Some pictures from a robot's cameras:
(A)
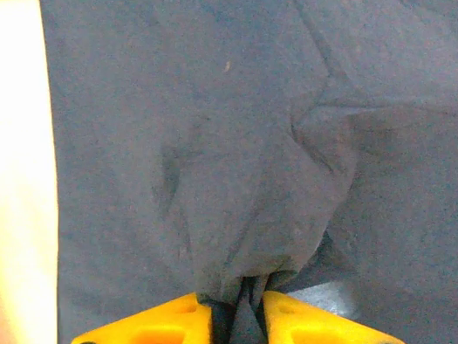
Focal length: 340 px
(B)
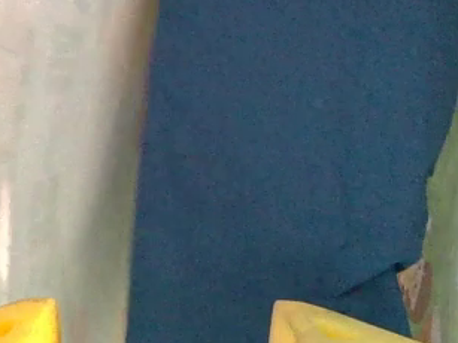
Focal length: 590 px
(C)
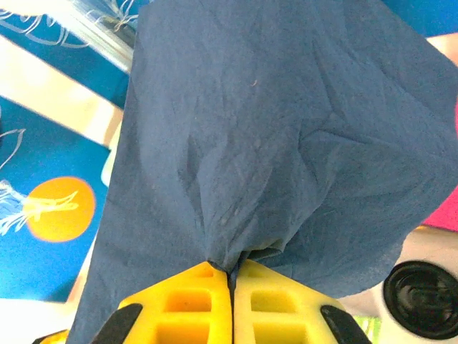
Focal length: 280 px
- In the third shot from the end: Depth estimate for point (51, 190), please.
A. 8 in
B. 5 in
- A. 8 in
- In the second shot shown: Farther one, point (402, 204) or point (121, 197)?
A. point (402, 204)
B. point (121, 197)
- B. point (121, 197)
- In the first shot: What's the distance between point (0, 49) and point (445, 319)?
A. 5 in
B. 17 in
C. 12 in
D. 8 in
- C. 12 in
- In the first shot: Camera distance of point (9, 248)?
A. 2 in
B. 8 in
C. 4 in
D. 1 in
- B. 8 in
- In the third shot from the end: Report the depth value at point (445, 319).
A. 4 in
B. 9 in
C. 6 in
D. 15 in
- C. 6 in
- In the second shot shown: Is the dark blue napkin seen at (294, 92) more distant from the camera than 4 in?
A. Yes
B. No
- A. Yes
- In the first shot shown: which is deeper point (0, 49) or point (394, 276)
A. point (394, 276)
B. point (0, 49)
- B. point (0, 49)
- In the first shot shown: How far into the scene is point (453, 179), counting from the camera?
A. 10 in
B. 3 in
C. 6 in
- C. 6 in
